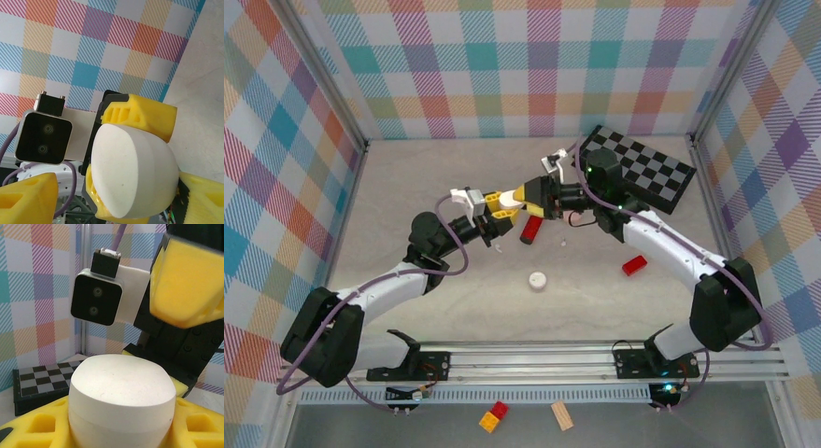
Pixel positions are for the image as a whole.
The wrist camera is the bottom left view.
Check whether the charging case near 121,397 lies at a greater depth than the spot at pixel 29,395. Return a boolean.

False

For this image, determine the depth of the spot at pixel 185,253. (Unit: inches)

Close to 2.9 in.

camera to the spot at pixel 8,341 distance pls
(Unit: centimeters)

Somewhere near 58.9 cm.

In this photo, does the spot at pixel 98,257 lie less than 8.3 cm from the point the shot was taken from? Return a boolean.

False

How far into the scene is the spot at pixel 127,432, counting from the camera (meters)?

The spot at pixel 127,432 sits about 0.053 m away.

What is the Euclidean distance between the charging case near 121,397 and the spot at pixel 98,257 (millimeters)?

132 mm or so.

